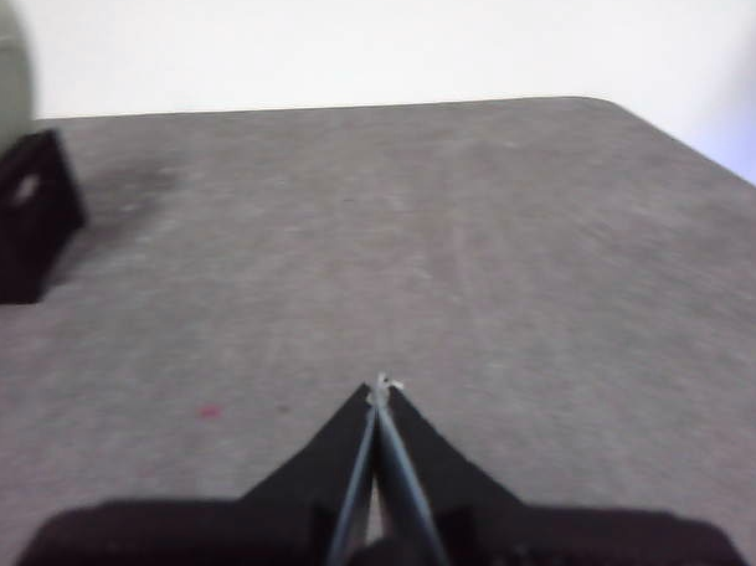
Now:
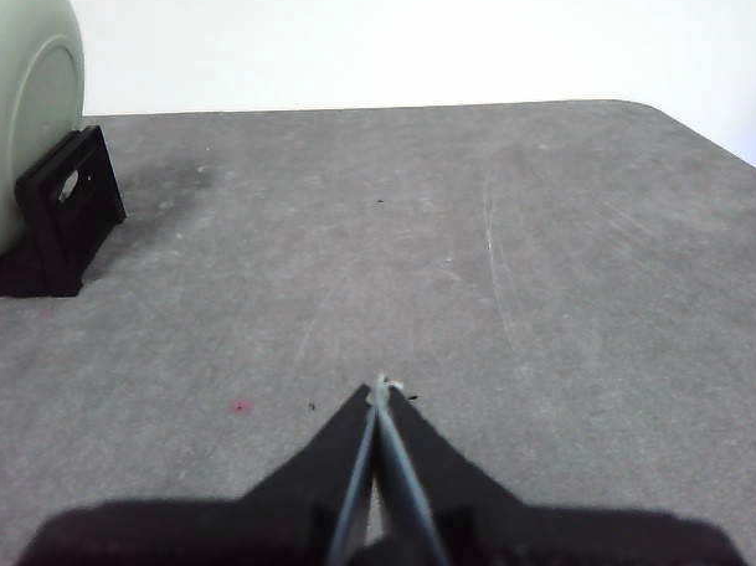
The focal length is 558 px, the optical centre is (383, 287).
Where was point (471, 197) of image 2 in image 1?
[439, 196]
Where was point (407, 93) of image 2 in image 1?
[374, 92]
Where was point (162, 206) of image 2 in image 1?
[124, 209]
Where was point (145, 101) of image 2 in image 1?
[105, 101]
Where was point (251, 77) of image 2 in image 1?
[214, 76]
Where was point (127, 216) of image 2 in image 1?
[88, 220]
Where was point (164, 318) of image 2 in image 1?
[129, 324]
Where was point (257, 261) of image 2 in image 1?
[225, 263]
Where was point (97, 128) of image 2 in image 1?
[52, 131]
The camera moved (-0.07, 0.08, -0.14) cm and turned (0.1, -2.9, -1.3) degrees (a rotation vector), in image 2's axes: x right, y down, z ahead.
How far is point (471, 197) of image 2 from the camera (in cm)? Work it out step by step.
Match in image 1: (439, 196)
Lens distortion: small
Corrected for the turn = (439, 196) rotated by (-0.1, 2.9, 1.3) degrees = (470, 198)
Parallax in x = 470 − 471 = -1 px, too small to triangulate
Depth by eye ≈ 49.8 cm
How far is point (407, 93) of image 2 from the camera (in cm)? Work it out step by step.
Match in image 1: (374, 92)
Lens distortion: small
Corrected for the turn = (374, 92) rotated by (-0.1, 2.9, 1.3) degrees = (407, 93)
Parallax in x = 407 − 407 = 0 px, too small to triangulate
Depth by eye ≈ 72.2 cm
